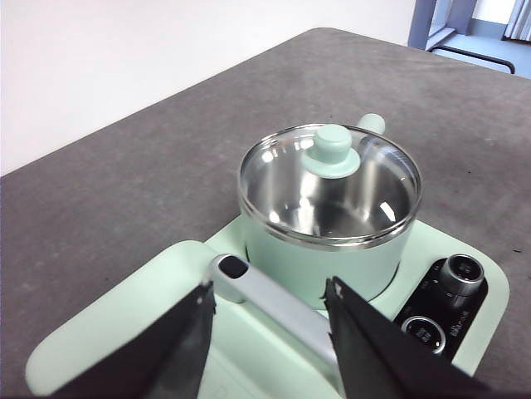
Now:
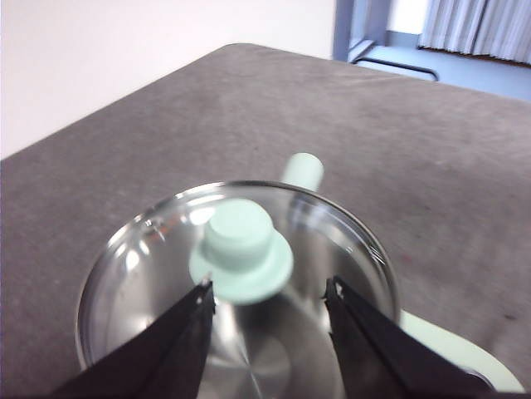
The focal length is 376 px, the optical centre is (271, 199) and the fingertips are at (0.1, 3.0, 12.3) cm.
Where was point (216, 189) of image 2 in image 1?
[313, 127]
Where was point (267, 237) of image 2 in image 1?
[348, 145]
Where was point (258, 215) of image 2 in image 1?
[346, 132]
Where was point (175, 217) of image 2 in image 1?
[291, 140]
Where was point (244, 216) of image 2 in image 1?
[338, 131]
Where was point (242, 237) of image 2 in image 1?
[336, 141]
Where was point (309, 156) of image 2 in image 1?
[377, 117]
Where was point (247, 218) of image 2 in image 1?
[339, 132]
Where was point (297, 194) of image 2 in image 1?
[366, 136]
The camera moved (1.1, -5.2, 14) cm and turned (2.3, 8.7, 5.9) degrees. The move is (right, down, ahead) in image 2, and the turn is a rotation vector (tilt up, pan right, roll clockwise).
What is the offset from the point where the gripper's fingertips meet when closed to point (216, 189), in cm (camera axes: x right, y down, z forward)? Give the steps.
In image 1: (313, 127)
Lens distortion: small
Corrected for the turn = (313, 127) rotated by (-2.3, -8.7, -5.9) degrees = (249, 142)
Parallax in y = 142 - 189 = -47 px
Pixels from centre = 142 - 199 = -57 px
Depth = (focal length * move down - pixels from centre * move ahead) / parallax = (376 * (-5.2) - (-57) * 14) / (-47) = (-1955.2 - (-798)) / (-47) = -1157.2 / (-47) = 24.6 cm
Right of the camera = (x - centre x) * depth / focal length = (216 - 271) * 24.6 / 376 = -3.6 cm
Down from the camera = (y - centre y) * depth / focal length = (189 - 199) * 24.6 / 376 = -0.7 cm
From the fingertips = (right, down, depth) - fingertips = (-3.6, -0.7, 24.6) - (0.1, 3.0, 12.3) = (-3.7, -3.7, 12.3) cm
Between the fingers? no
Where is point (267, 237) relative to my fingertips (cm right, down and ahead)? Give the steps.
In image 1: (348, 145)
Lens distortion: small
Corrected for the turn = (348, 145) rotated by (-2.3, -8.7, -5.9) degrees = (285, 157)
Parallax in y = 157 - 237 = -80 px
Pixels from centre = 157 - 199 = -42 px
Depth = (focal length * move down - pixels from centre * move ahead) / parallax = (376 * (-5.2) - (-42) * 14) / (-80) = (-1955.2 - (-588)) / (-80) = -1367.2 / (-80) = 17.1 cm
Right of the camera = (x - centre x) * depth / focal length = (267 - 271) * 17.1 / 376 = -0.2 cm
Down from the camera = (y - centre y) * depth / focal length = (237 - 199) * 17.1 / 376 = 1.7 cm
From the fingertips = (right, down, depth) - fingertips = (-0.2, 1.7, 17.1) - (0.1, 3.0, 12.3) = (-0.3, -1.3, 4.8) cm
Between the fingers? no
